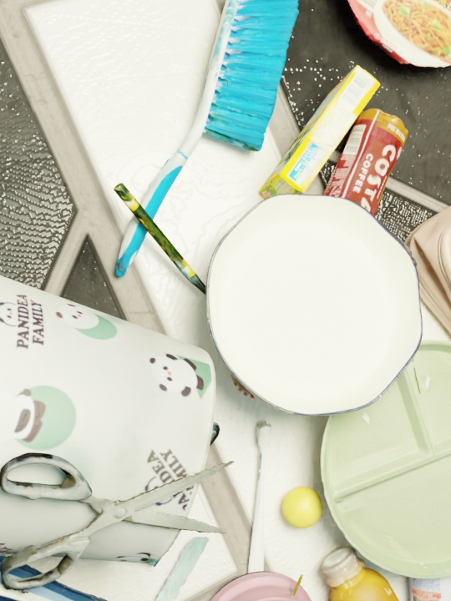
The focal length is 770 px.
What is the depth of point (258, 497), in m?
0.75
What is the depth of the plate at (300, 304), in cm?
70.0
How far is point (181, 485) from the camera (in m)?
0.72
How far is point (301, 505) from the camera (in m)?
0.73
